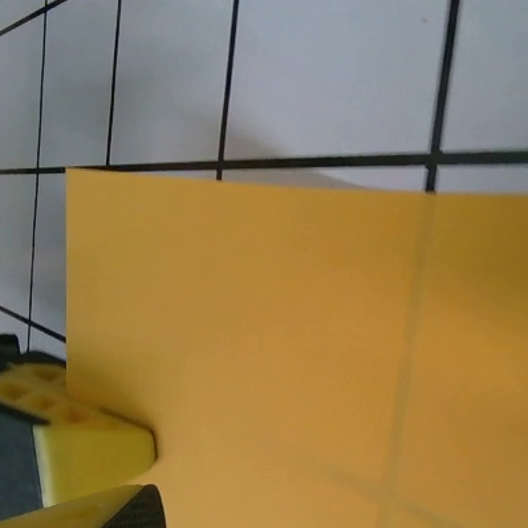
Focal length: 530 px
measured fingertip distance to the sheet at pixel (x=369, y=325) (inches) = 2.9
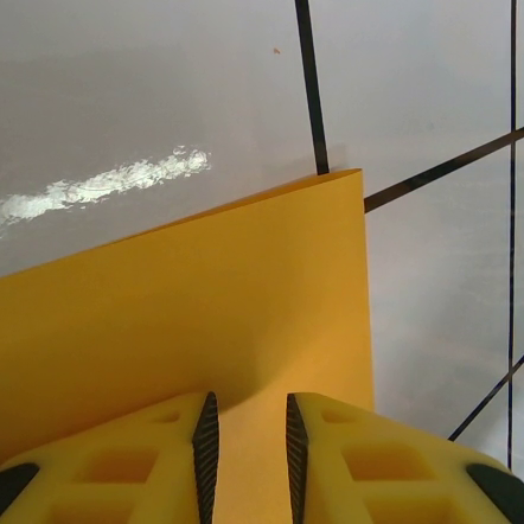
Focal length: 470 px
measured fingertip distance to the sheet at pixel (x=152, y=323) (inches) = 1.1
